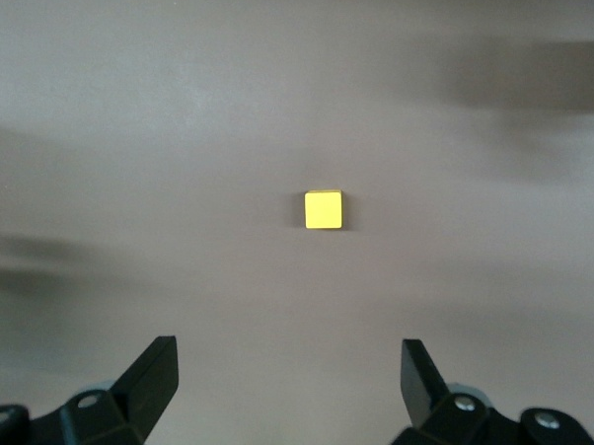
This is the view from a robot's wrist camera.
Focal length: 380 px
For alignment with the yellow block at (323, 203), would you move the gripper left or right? right
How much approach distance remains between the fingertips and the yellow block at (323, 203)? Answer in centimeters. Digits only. 37.2
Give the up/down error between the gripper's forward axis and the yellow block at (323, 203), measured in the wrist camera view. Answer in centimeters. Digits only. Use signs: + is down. -2.5
